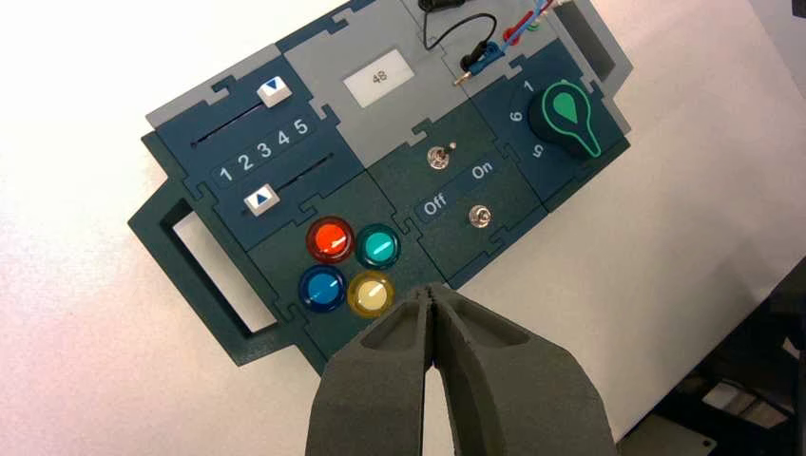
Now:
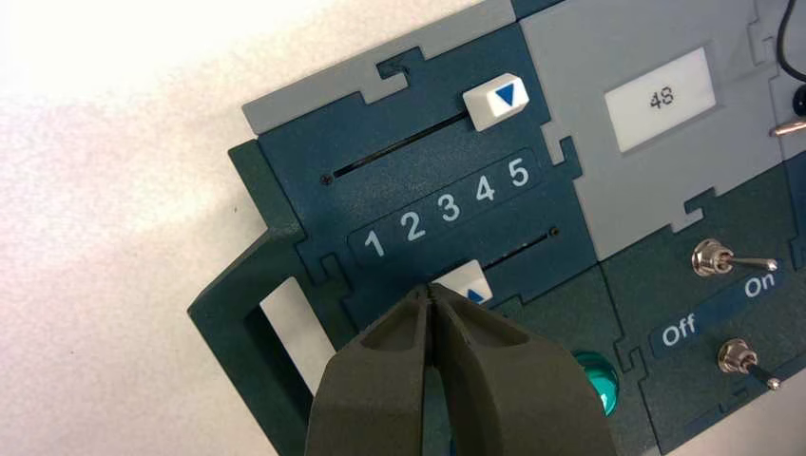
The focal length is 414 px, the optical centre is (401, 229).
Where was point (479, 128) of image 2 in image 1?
[269, 106]
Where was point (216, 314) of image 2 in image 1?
[143, 223]
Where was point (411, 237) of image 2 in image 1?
[245, 168]
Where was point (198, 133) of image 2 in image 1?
[142, 161]
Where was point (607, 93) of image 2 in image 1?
[344, 80]
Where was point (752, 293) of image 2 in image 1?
[478, 175]
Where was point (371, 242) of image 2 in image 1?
[223, 173]
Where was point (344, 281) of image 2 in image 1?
[212, 196]
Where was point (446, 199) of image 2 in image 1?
[261, 146]
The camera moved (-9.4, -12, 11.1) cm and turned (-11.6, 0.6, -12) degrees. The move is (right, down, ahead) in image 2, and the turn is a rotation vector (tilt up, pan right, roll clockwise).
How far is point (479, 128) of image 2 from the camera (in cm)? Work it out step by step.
Match in image 1: (269, 106)
Lens distortion: small
Without the rotation = (269, 106) rotated by (11.6, -0.6, 12) degrees = (292, -21)
Shift in x = 292 − 479 = -187 px
Pixels from centre = 292 − 401 = -109 px
Depth = (focal length × move right − pixels from centre × move ahead) / shift = (414 × (-9.4) − (-109) × 11.1) / (-187) = (-3891.6 − (-1209.9)) / (-187) = -2681.7 / (-187) = 14.3 cm
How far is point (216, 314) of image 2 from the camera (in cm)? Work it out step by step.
Match in image 1: (143, 223)
Lens distortion: small
Without the rotation = (143, 223) rotated by (11.6, -0.6, 12) degrees = (143, 81)
Shift in y = 81 − 314 = -233 px
Pixels from centre = 81 − 229 = -148 px
Depth = (focal length × move down − pixels from centre × move ahead) / shift = (414 × (-12) − (-148) × 11.1) / (-233) = (-4968 − (-1642.8)) / (-233) = -3325.2 / (-233) = 14.3 cm
